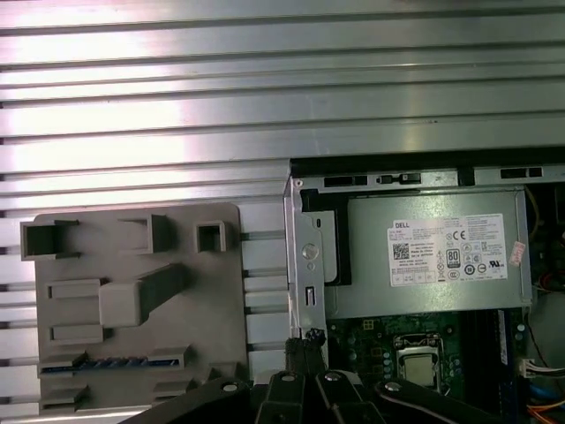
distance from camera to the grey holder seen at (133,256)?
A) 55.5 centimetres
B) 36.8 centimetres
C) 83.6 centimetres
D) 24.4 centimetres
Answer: B
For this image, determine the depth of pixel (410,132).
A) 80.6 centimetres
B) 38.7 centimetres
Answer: B
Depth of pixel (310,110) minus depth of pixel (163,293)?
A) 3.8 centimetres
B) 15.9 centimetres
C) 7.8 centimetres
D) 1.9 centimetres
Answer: C
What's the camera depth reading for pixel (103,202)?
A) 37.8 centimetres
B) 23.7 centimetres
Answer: A
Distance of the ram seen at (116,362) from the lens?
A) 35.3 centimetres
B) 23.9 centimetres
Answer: A
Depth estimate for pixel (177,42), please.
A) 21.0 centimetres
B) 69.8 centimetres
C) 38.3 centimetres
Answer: C
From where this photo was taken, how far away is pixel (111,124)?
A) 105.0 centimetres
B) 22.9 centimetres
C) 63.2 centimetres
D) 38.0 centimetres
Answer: D
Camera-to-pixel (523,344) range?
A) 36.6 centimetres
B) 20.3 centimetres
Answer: A
